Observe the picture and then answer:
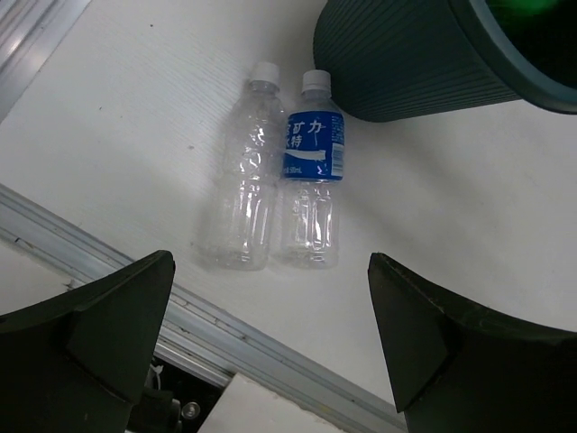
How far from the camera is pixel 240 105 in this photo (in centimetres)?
38.2

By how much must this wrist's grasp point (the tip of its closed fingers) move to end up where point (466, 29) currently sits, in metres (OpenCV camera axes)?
(0.104, -0.119, 0.038)

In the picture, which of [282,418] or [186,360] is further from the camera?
[282,418]

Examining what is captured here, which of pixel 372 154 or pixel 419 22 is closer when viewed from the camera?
pixel 419 22

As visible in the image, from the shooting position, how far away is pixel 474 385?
0.067 meters

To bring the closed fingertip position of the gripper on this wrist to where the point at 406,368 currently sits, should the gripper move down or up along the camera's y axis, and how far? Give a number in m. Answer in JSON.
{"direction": "down", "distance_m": 0.027}

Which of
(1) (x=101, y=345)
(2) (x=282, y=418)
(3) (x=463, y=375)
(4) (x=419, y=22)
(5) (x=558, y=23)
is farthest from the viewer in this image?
(2) (x=282, y=418)

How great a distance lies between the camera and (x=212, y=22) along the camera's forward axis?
374 mm

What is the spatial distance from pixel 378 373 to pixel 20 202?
0.462 m

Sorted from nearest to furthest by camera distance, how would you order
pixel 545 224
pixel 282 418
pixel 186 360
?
1. pixel 186 360
2. pixel 282 418
3. pixel 545 224

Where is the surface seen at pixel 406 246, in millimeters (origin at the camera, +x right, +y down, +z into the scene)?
(164, 35, 464)

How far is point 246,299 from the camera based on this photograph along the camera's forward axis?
41.2 centimetres

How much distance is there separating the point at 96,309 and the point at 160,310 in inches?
1.87

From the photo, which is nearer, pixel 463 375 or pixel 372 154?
pixel 463 375

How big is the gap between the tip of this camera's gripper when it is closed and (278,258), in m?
0.270

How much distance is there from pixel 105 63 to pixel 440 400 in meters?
0.396

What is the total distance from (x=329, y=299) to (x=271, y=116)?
230 mm

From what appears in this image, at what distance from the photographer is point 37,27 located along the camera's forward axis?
0.335 metres

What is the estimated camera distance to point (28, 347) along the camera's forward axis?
6.7 centimetres

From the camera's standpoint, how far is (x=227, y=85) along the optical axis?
385 millimetres

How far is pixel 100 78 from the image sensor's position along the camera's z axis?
0.351m

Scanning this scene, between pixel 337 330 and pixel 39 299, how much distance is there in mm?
333

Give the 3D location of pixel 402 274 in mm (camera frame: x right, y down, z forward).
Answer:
(39, 17, 113)

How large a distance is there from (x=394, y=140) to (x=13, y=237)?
1.425 feet

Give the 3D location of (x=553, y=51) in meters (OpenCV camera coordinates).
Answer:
(0.231, -0.143, 0.298)

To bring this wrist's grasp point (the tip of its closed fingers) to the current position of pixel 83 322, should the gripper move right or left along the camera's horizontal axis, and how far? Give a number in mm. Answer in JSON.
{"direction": "left", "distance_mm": 43}

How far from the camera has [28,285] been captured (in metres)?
0.343
